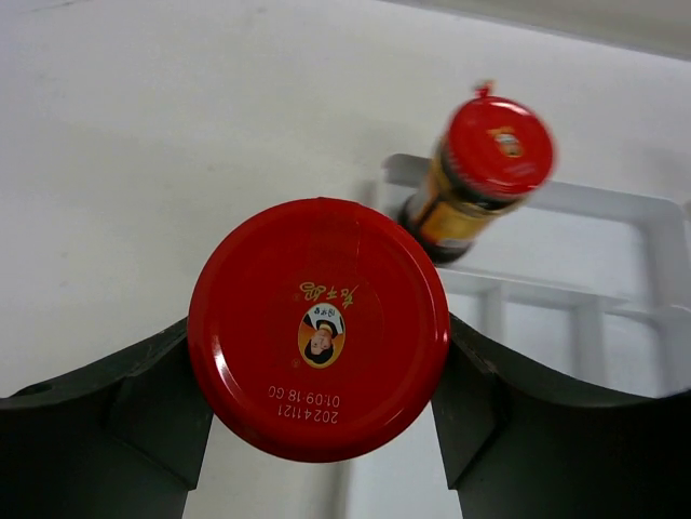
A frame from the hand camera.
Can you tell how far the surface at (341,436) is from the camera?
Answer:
9.3 cm
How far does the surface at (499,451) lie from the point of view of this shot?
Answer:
7.7 cm
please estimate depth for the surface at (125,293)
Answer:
32.2 cm
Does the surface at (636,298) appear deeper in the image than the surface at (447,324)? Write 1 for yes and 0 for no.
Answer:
1
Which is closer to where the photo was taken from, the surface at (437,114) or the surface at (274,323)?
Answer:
the surface at (274,323)
